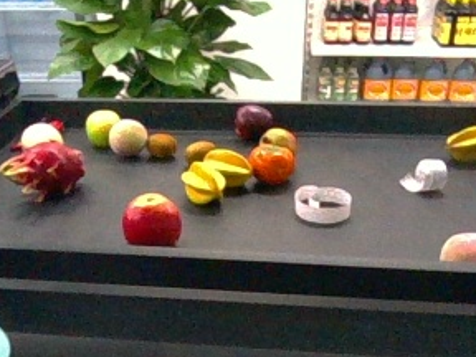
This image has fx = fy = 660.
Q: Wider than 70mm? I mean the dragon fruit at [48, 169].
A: yes
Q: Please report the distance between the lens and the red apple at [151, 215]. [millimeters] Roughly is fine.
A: 1032mm
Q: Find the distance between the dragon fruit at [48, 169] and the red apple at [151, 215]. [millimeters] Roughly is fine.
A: 283mm
